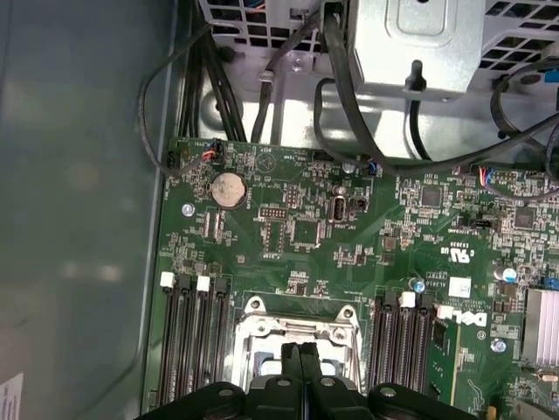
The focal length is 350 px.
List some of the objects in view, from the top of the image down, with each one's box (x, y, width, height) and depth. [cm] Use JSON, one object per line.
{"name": "silver heat sink", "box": [349, 0, 137, 101], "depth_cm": 13.0}
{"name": "black cable", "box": [323, 15, 236, 161], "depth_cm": 14.1}
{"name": "black cable", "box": [490, 59, 69, 96], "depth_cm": 19.8}
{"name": "black cable", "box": [409, 101, 23, 60], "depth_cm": 21.4}
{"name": "black cable", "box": [545, 125, 14, 58], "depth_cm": 20.2}
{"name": "green circuit board", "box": [142, 142, 417, 276], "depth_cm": 21.1}
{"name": "silver heat sink", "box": [523, 290, 36, 76], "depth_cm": 19.9}
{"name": "black memory slot", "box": [156, 290, 17, 117], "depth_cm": 20.6}
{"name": "black memory slot", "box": [176, 290, 17, 108], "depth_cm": 20.7}
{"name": "black memory slot", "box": [182, 290, 16, 106], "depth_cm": 20.5}
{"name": "black memory slot", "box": [193, 291, 18, 99], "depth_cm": 20.6}
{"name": "black memory slot", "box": [210, 293, 17, 89], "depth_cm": 20.7}
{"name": "black memory slot", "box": [369, 298, 14, 90], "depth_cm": 20.5}
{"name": "black memory slot", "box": [378, 305, 20, 78], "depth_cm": 20.6}
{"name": "black memory slot", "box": [392, 308, 24, 79], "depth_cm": 20.6}
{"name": "black memory slot", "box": [408, 308, 24, 84], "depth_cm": 20.3}

